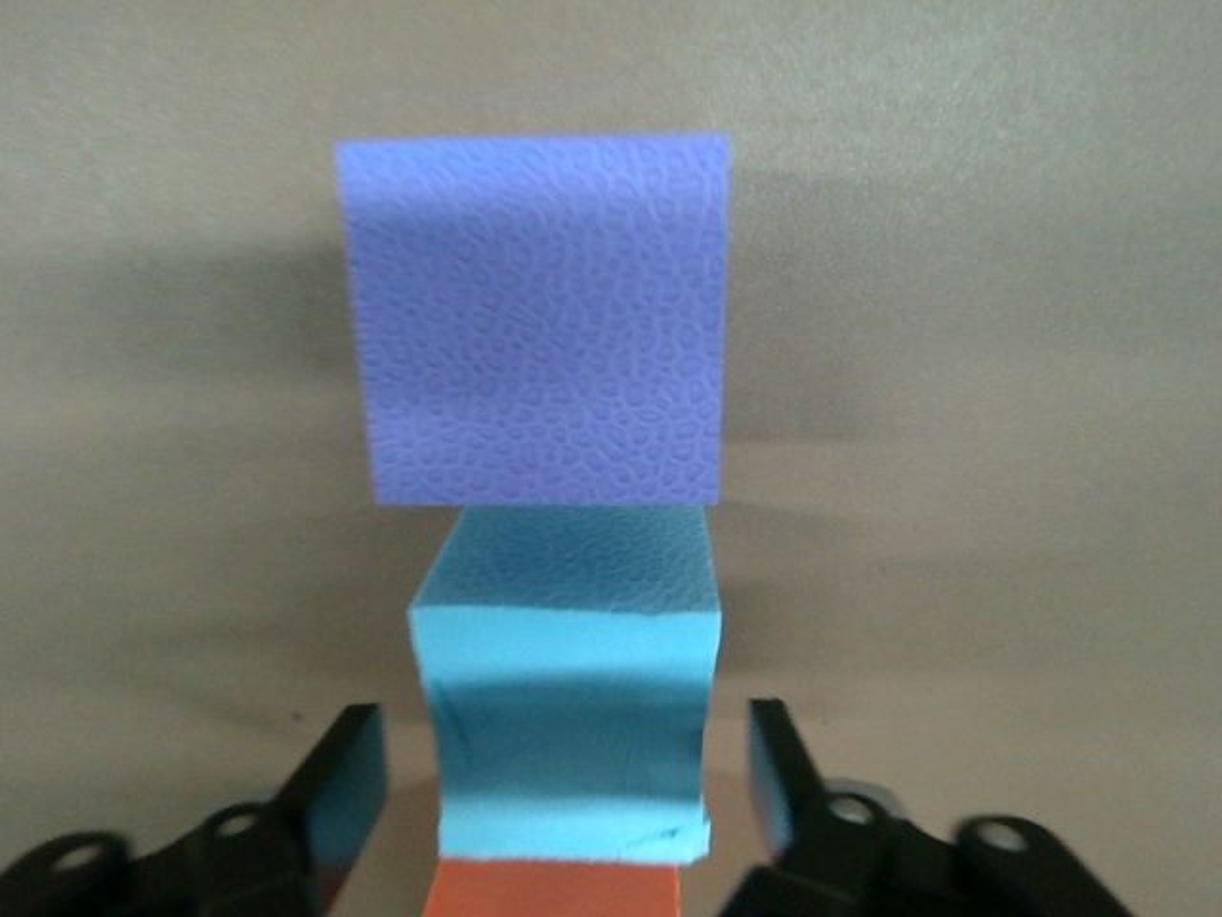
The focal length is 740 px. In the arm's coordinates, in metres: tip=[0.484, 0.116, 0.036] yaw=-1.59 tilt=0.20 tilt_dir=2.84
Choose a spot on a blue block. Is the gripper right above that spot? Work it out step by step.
Blue block: pixel (569, 707)
Going straight down, the gripper lands at: (567, 730)
Gap right in the image: about 0.004 m
Gap up in the image: about 0.021 m
Image right, in the arm's axes = (cos(yaw), sin(yaw)) = (cos(-1.59), sin(-1.59)) = (-0.019, -1.000)
Image up, in the arm's axes = (-sin(yaw), cos(yaw)) = (1.000, -0.019)
Move = gap right * image right + gap up * image up = 0.004 * (-0.019, -1.000) + 0.021 * (1.000, -0.019) = (0.021, -0.004) m
Goal = tip + move = (0.484, 0.116) + (0.021, -0.004) = (0.505, 0.112) m
Length of the move = sqrt(0.021^2 + (-0.004)^2) = 0.021 m
Lined up (within 0.02 m)? 0.021 >= 0.02, so no
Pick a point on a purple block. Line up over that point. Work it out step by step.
Purple block: pixel (535, 318)
Going straight down, the gripper lands at: (567, 730)
Gap right in the image: about 0.000 m
Gap up in the image: about 0.093 m
Image right, in the arm's axes = (cos(yaw), sin(yaw)) = (cos(-1.59), sin(-1.59)) = (-0.019, -1.000)
Image up, in the arm's axes = (-sin(yaw), cos(yaw)) = (1.000, -0.019)
Move = gap right * image right + gap up * image up = 0.000 * (-0.019, -1.000) + 0.093 * (1.000, -0.019) = (0.093, -0.002) m
Goal = tip + move = (0.484, 0.116) + (0.093, -0.002) = (0.577, 0.114) m
Length of the move = sqrt(0.093^2 + (-0.002)^2) = 0.093 m
Lined up to begin with (within 0.02 m)? 0.093 >= 0.02, so no
